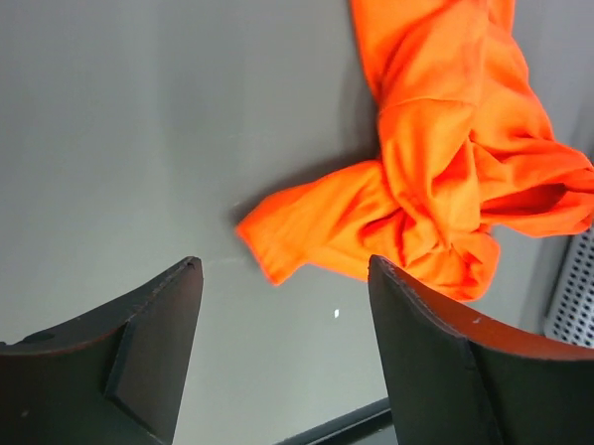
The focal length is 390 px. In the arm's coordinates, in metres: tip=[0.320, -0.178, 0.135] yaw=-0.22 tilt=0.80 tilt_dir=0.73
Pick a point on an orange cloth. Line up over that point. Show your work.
Orange cloth: at (471, 160)
Going straight down, the gripper lands at: (193, 208)
Error right in the picture ≈ 0.189 m
Error up in the picture ≈ 0.023 m
Picture right, in the arm's axes = (cos(yaw), sin(yaw)) = (cos(-0.22), sin(-0.22)) = (0.976, -0.218)
Picture up, in the arm's axes = (-sin(yaw), cos(yaw)) = (0.218, 0.976)
Move = error right · picture right + error up · picture up = 0.189 · (0.976, -0.218) + 0.023 · (0.218, 0.976) = (0.189, -0.019) m
Target = tip + move = (0.320, -0.178) + (0.189, -0.019) = (0.509, -0.197) m
Distance to move = √(0.189² + (-0.019)²) = 0.190 m
Lined up before moving (within 0.02 m)? 0.190 ≥ 0.02, so no
